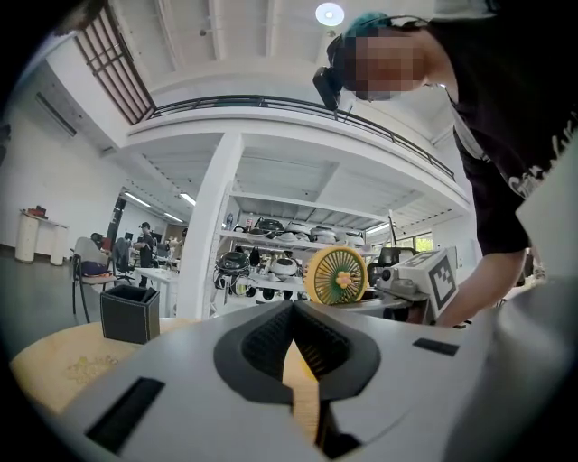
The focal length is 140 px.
Question: What is the range offset of point x=336, y=177 behind point x=322, y=209, in metres? Round it. Number only.
Answer: 0.7

Question: Depth of point x=168, y=226 from the viewer, in metres? Round it. Number only.
Answer: 5.4

Question: In three-dimensional space, how far apart are point x=322, y=209 and point x=336, y=177, in metres? Round it. Number only.
Answer: 1.1

